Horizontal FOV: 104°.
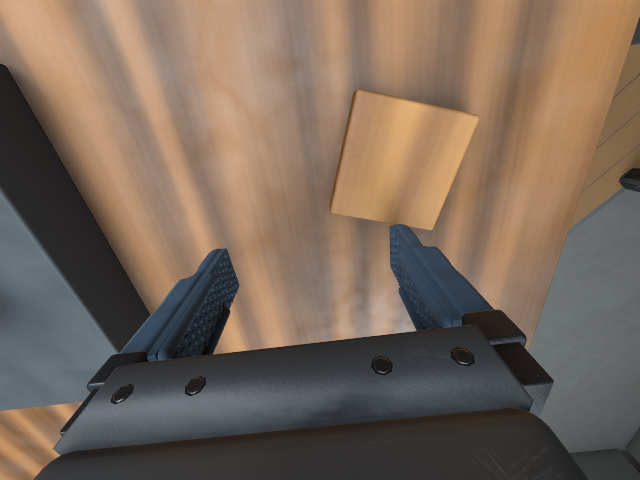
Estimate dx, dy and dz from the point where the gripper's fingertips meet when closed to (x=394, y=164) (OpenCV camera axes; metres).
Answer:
(0.049, -0.054, -0.006)

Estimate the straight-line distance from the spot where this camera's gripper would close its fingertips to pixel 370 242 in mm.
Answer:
54

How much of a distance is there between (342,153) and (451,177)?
0.220 feet

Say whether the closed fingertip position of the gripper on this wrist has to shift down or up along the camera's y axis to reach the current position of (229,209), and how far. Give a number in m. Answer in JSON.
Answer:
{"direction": "up", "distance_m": 0.031}

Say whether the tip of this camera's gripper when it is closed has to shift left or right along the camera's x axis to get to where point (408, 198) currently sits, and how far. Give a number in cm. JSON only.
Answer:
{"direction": "right", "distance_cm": 6.0}

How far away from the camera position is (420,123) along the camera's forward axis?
13.8 cm

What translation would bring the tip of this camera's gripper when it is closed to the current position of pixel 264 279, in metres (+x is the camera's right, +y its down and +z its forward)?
(-0.038, 0.020, 0.045)

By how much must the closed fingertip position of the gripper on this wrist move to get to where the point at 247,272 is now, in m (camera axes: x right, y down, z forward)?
(-0.050, 0.015, 0.041)

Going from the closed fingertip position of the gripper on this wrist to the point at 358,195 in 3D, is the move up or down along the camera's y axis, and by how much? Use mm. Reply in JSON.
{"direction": "up", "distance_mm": 38}

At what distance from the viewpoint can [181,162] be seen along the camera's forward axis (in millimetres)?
157

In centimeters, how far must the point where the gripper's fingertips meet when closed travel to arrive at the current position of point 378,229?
5.8

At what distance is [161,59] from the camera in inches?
5.26

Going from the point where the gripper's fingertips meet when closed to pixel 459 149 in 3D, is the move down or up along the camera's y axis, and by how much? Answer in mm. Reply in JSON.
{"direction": "up", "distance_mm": 62}

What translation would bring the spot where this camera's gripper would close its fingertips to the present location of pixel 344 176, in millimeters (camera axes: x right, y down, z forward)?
(20, -48, -4)

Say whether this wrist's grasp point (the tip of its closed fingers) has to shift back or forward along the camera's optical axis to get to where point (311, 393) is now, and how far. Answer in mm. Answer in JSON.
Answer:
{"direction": "back", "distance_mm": 100}

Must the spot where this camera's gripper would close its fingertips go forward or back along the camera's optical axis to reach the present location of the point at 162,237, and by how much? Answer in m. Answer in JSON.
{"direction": "forward", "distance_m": 0.026}

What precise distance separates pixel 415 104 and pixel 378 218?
2.58 inches

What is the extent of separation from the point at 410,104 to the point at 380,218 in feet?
0.213

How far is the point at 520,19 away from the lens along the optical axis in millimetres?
130

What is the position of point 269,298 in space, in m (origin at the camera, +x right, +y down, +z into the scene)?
(-0.041, 0.048, 0.206)
